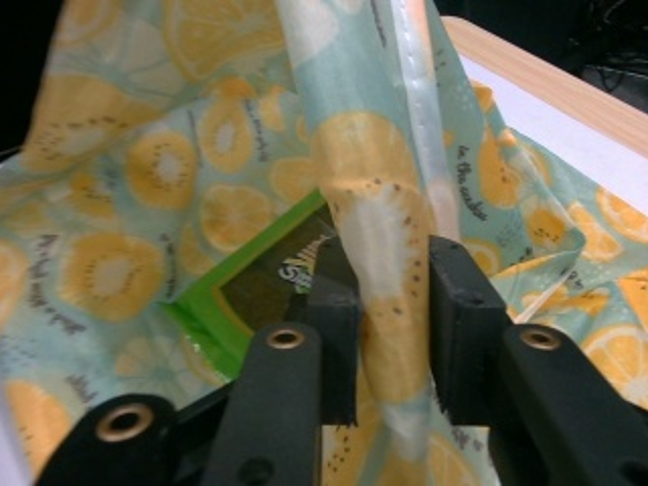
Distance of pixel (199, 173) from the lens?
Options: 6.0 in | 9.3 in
9.3 in
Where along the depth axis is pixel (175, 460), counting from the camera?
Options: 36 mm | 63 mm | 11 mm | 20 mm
63 mm
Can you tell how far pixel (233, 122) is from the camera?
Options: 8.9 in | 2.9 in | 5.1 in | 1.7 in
8.9 in
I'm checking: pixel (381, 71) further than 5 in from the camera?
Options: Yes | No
No
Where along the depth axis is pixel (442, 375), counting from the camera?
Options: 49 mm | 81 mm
81 mm
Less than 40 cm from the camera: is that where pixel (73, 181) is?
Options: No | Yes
Yes
